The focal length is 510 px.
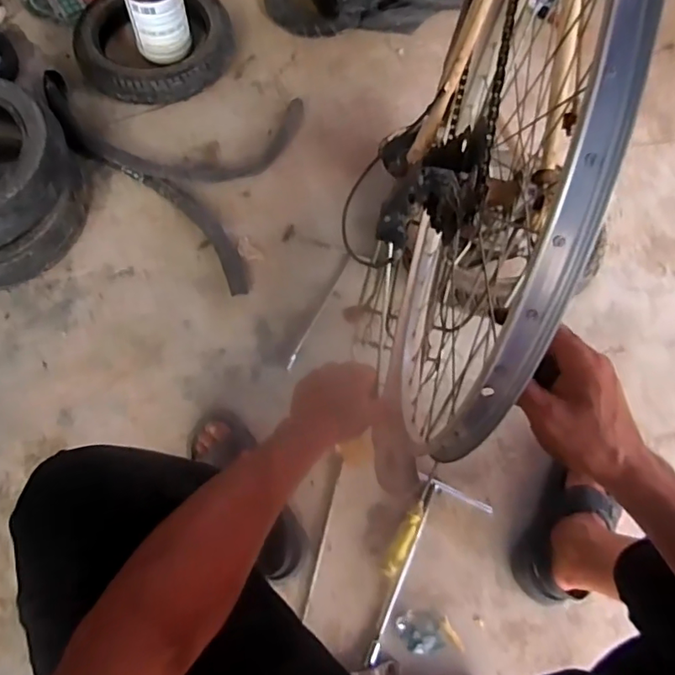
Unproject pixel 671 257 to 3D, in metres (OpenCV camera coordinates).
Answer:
(0.669, -0.167, 1.077)

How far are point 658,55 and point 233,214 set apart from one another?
110.0 centimetres

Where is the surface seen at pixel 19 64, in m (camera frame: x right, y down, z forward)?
(-0.760, -0.652, 1.119)

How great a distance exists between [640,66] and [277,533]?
2.396 ft

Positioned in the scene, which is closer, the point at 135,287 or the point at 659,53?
the point at 135,287

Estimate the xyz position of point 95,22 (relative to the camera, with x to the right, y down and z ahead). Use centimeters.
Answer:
(-57.1, -74.2, 110.6)

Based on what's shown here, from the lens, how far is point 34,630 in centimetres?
42.6

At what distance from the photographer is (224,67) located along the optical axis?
1184mm

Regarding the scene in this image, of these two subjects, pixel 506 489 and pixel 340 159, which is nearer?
pixel 506 489

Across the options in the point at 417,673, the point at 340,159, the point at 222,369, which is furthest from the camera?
the point at 340,159

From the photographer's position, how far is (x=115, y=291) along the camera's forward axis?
1.003 m

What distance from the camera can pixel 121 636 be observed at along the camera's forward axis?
1.090 feet

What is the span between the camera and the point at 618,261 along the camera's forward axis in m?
1.077

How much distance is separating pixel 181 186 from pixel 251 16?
549 millimetres

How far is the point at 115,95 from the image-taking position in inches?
42.73

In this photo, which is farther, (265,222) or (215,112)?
(215,112)

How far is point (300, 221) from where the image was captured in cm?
105.3

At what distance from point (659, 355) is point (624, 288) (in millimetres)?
143

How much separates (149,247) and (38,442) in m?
0.421

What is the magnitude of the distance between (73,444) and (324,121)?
0.836 metres

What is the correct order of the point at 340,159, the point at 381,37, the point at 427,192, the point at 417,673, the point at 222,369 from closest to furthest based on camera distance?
the point at 427,192 < the point at 417,673 < the point at 222,369 < the point at 340,159 < the point at 381,37

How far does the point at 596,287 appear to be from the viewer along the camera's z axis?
1049 millimetres

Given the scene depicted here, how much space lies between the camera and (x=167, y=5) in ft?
3.452
